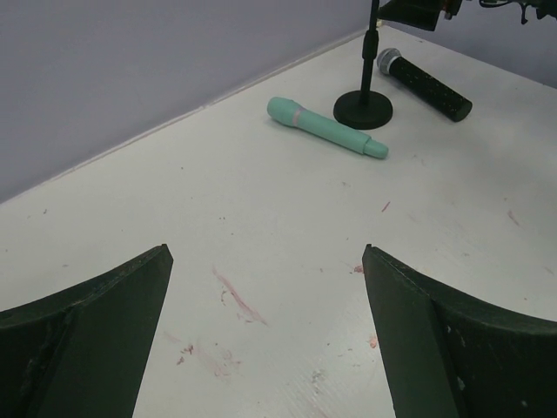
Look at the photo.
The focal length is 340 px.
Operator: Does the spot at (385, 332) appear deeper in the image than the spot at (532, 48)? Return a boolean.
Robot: False
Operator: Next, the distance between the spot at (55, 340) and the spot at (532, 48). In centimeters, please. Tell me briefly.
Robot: Approximately 89.7 cm.
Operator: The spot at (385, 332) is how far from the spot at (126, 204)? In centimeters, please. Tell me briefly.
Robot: approx 51.9 cm
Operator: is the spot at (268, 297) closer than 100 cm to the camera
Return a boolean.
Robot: True
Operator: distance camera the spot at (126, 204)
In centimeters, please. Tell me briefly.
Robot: Close to 54.8 cm.
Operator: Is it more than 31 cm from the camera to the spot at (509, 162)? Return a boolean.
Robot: True
